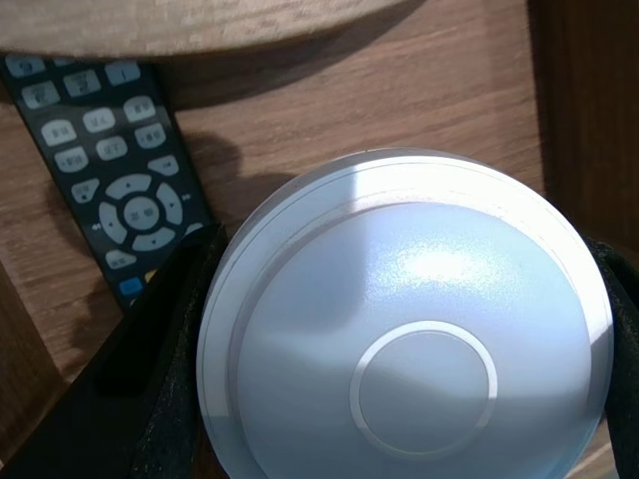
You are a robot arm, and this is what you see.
1. how far apart the black remote located at <107, 168> and the surface at <190, 321>
Use a full sentence.
The vector from the black remote located at <107, 168> to the surface at <190, 321> has a length of 0.130 m.
2. Camera-wise, the surface at <190, 321> or the black remote located at <107, 168>, which is closer? Use a full sentence.
Of the surface at <190, 321> and the black remote located at <107, 168>, the one in front from the camera's view is the surface at <190, 321>.
3. Tell me how far into the scene the white domed disc located at <406, 345> sits, measured from the camera. Use a full sentence.
Looking through the camera, the white domed disc located at <406, 345> is about 0.085 m away.
